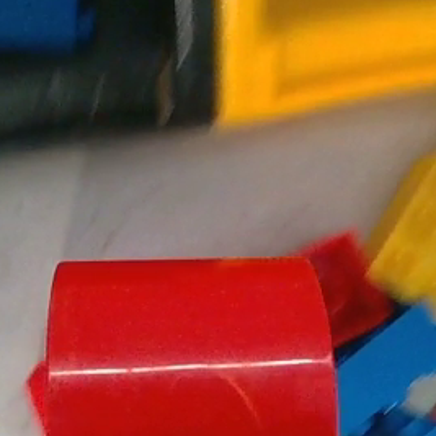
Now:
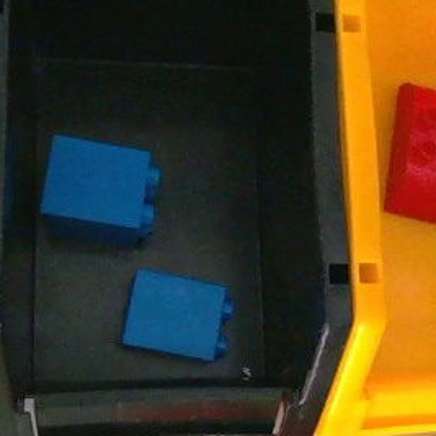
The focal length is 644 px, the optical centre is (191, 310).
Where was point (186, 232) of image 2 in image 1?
out of view
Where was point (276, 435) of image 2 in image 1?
[166, 122]
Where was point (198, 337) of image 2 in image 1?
[48, 18]
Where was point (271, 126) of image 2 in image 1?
out of view
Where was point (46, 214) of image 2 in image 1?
out of view
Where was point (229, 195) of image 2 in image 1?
out of view
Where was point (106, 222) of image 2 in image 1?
out of view
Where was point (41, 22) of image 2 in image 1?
out of view
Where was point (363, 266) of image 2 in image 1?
out of view
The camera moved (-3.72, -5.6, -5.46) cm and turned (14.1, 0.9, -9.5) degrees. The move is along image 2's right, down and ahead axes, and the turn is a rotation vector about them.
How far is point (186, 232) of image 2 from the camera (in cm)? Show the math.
Match in image 1: out of view, so can't triangulate
Depth by eye ~ 28.2 cm
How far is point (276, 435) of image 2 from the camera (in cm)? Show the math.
Match in image 1: (166, 122)
Lens distortion: small
Without the rotation = (166, 122) rotated by (-14.1, -0.9, 9.5) degrees = (174, 283)
Parallax in y = 283 - 435 = -152 px
Pixels from centre = 283 - 310 = -27 px
Depth = (focal length * move down - pixels from centre * move ahead) / parallax = (644 * (-5.6) - (-27) * (-5.46)) / (-152) = (-3606.4 - 147.42) / (-152) = -3753.82 / (-152) = 24.7 cm
